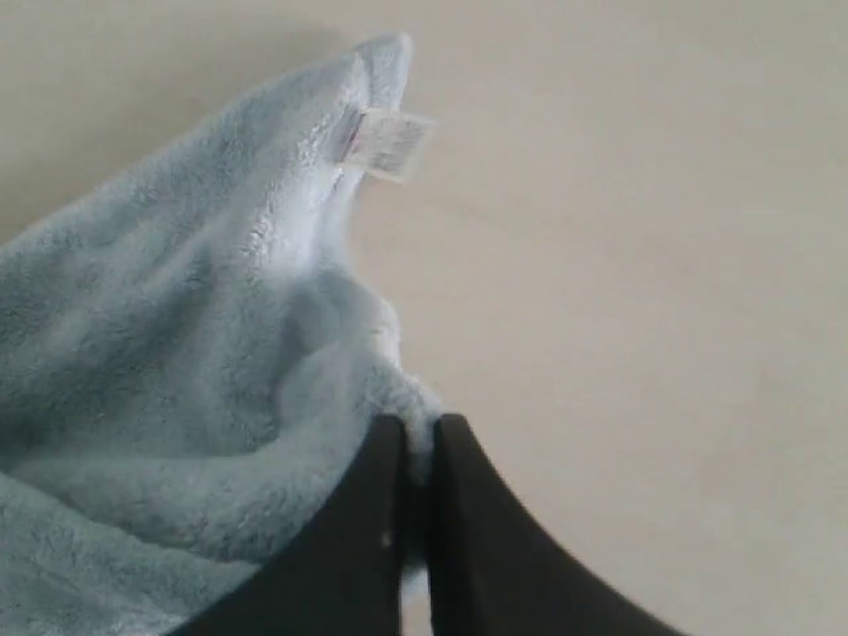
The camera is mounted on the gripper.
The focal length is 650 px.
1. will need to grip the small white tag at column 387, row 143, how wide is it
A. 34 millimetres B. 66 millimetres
A
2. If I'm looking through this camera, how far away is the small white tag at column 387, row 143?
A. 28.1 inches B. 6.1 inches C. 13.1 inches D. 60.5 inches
C
